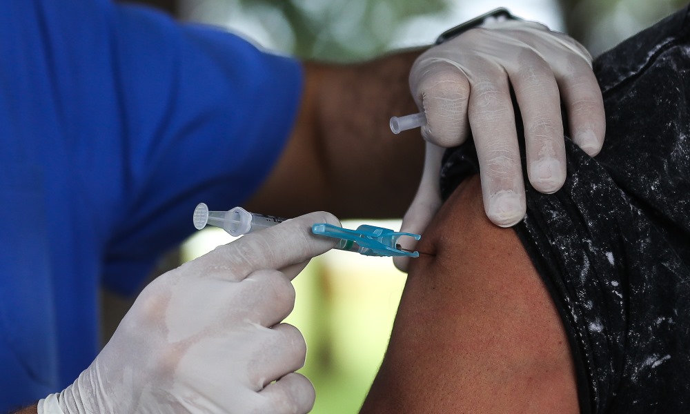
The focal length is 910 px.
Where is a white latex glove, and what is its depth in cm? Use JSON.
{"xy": [489, 114], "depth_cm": 43.1}
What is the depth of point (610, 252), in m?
0.397
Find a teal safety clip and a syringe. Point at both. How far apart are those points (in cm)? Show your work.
Teal safety clip: pixel (366, 239), depth: about 40.4 cm
Syringe: pixel (346, 236), depth: about 40.5 cm
Gap across the image: about 0.9 cm
Depth gap = 40.5 - 40.4 = 0.1 cm
Total distance = sqrt(gap across the image^2 + depth gap^2) = sqrt(0.9^2 + 0.1^2) = 0.9 cm
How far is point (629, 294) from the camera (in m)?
0.393
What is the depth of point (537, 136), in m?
0.419
